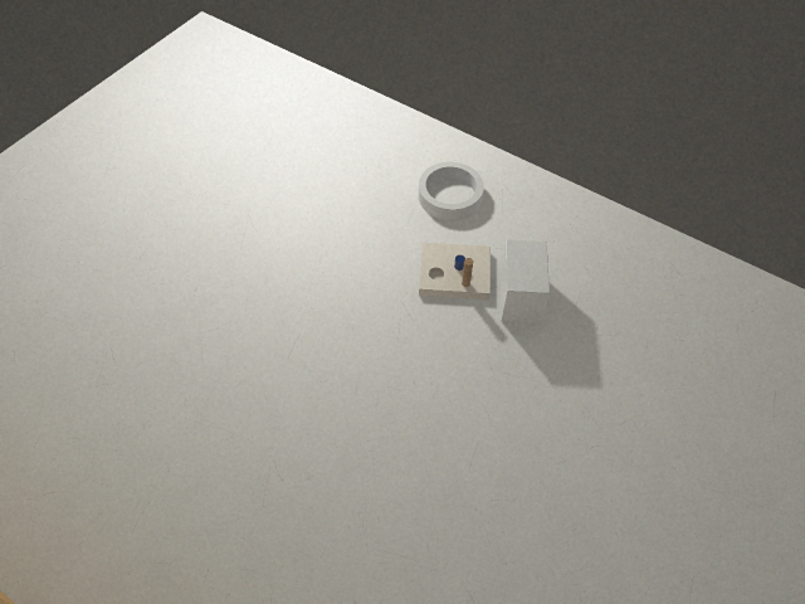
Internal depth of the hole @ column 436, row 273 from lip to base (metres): 0.009
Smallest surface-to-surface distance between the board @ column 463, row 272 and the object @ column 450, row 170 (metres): 0.056
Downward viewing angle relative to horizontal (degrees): 55
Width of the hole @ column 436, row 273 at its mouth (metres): 0.022
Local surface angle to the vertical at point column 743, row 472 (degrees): 90
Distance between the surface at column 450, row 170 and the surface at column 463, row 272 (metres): 0.216
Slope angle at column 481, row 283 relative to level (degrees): 0
